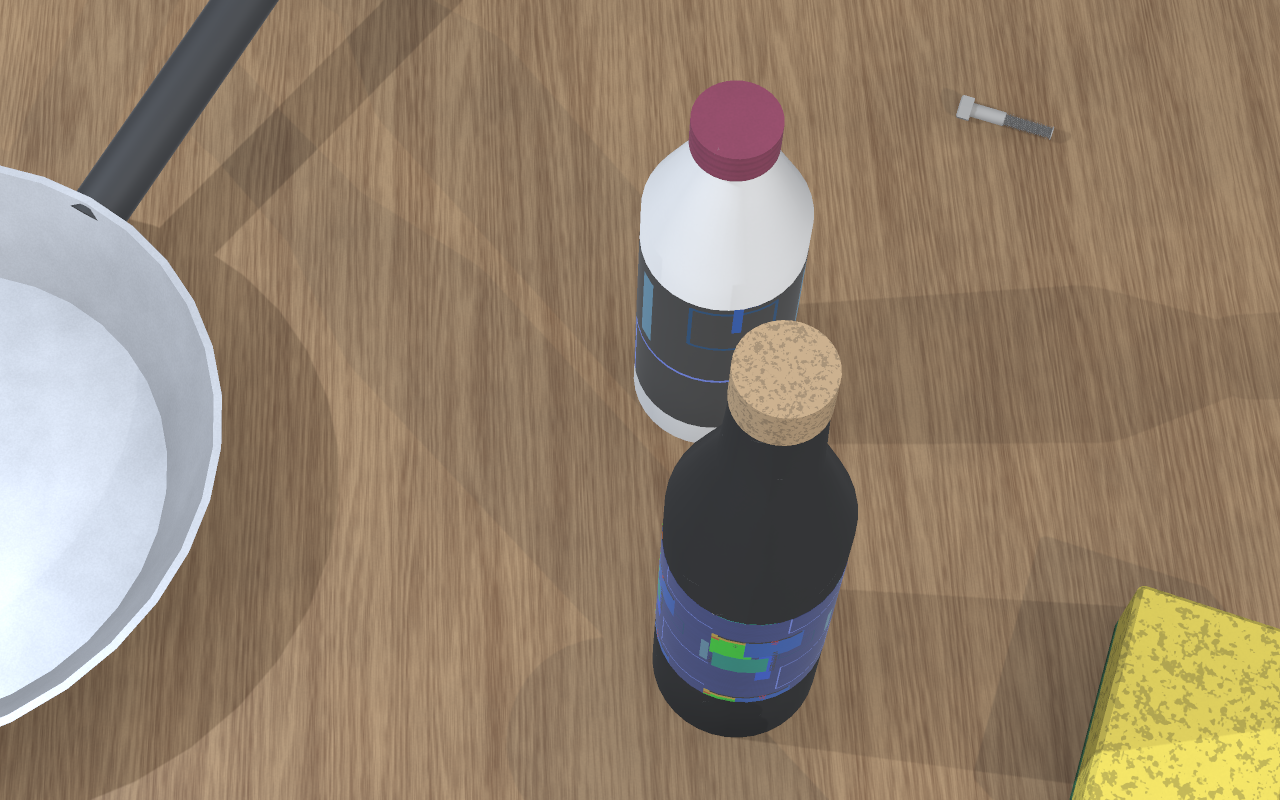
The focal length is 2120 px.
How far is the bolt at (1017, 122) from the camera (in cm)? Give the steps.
Actual span ≈ 4.0 cm
Edges: (959, 106), (1052, 132)
Span in the image = √((1052 − 959)² + (132 − 106)²) = 97 px
Depth = focal length × actual span ÷ span in the image = 2120 × 4.0 ÷ 97 = 87.4 cm
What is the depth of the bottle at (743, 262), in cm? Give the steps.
Actual span ≈ 5.7 cm
Edges: (639, 257), (805, 266)
Span in the image = √((805 − 639)² + (266 − 257)²) = 166 px
Depth = focal length × actual span ÷ span in the image = 2120 × 5.7 ÷ 166 = 72.8 cm
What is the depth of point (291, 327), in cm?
83.8
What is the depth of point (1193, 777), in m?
0.72
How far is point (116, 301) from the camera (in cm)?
82.2
